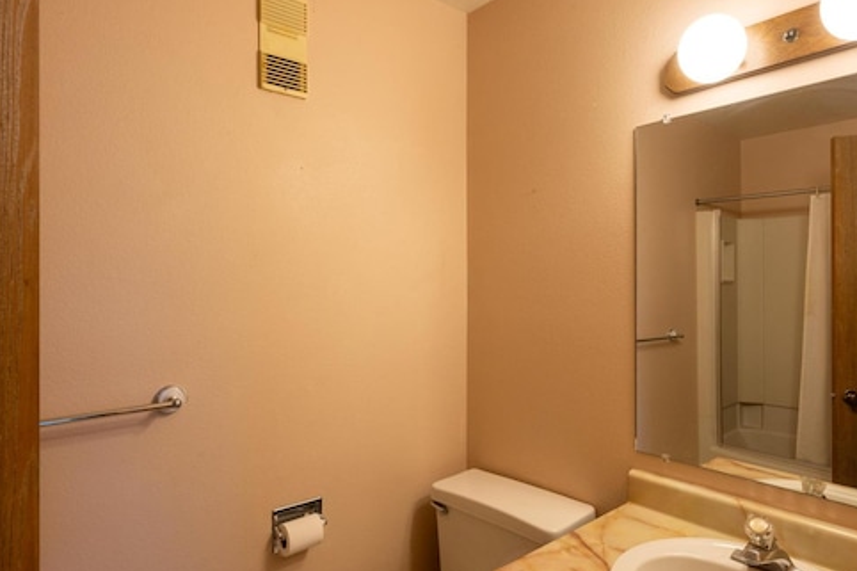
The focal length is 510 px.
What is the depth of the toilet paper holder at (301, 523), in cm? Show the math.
Endpoints: (298, 502), (298, 554)
True size ≈ 14.9 cm
Size in pixels = 554 - 502 = 52 px
Depth = focal length * true size / size in pixels = 510 * 14.9 / 52 = 146.1 cm
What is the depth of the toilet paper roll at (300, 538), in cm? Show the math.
Endpoints: (276, 543), (325, 527)
True size ≈ 14.3 cm
Size in pixels = sqrt((325 - 276)^2 + (543 - 527)^2) = 52 px
Depth = focal length * true size / size in pixels = 510 * 14.3 / 52 = 140.2 cm
